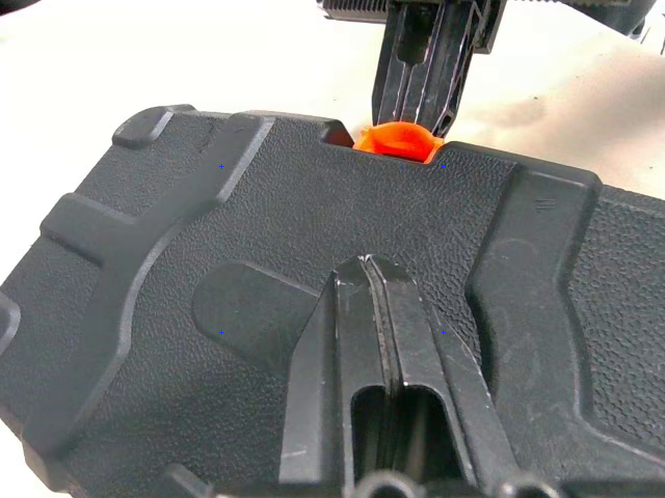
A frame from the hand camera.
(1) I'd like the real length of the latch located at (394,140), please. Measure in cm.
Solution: 3.0 cm.
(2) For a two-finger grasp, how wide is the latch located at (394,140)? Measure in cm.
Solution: 1.2 cm.
